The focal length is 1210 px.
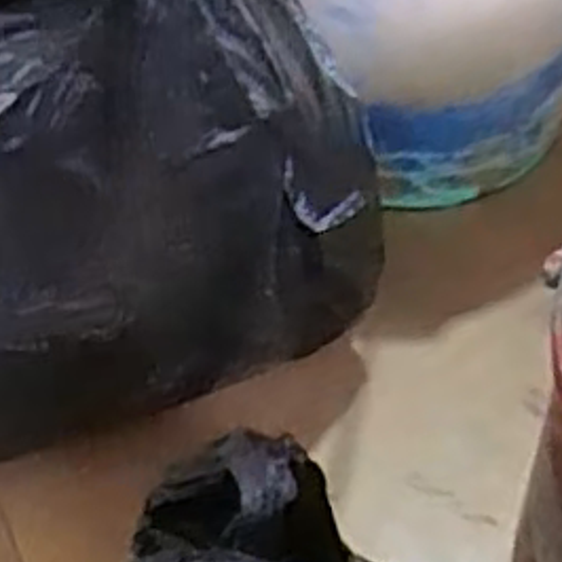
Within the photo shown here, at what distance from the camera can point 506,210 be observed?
2.178ft

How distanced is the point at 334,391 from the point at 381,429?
1.11 inches

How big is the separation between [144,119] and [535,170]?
0.333 meters

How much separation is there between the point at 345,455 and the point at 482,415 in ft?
0.214

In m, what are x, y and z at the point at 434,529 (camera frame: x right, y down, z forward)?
(0.067, 0.108, 0.526)

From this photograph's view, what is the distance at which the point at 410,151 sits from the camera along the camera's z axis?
0.591 m

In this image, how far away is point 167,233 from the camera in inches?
16.81

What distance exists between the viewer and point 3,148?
35.5cm

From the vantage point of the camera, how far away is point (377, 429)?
559mm

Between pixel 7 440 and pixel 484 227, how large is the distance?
290 millimetres

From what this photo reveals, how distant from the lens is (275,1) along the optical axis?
43.9 cm

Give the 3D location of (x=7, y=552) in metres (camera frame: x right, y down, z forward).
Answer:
(-0.117, 0.116, 0.521)

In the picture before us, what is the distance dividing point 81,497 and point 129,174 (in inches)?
7.43

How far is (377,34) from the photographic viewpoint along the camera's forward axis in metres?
0.524

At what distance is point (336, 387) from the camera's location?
0.568m

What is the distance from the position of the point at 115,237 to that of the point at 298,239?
0.311 feet

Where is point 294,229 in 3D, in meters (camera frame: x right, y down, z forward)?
(0.005, -0.021, 0.477)

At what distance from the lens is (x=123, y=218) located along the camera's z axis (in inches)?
16.17
